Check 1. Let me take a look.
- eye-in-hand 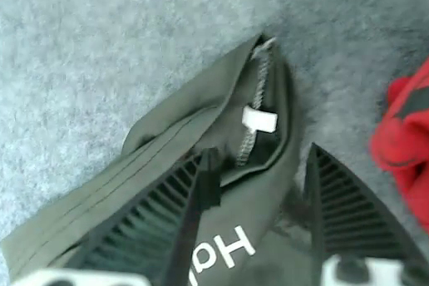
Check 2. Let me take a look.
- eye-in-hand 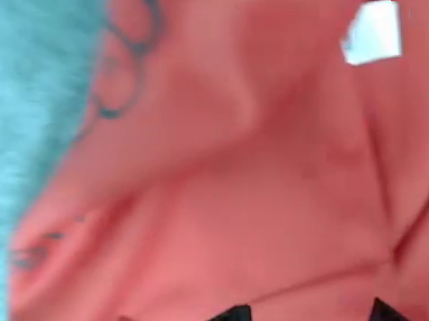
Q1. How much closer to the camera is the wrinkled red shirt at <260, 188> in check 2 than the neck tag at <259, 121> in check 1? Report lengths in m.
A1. 0.044 metres

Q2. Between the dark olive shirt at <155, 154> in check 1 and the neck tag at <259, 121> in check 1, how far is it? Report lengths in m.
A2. 0.064 metres

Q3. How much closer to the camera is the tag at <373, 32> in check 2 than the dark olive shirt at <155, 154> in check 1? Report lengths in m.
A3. 0.073 metres

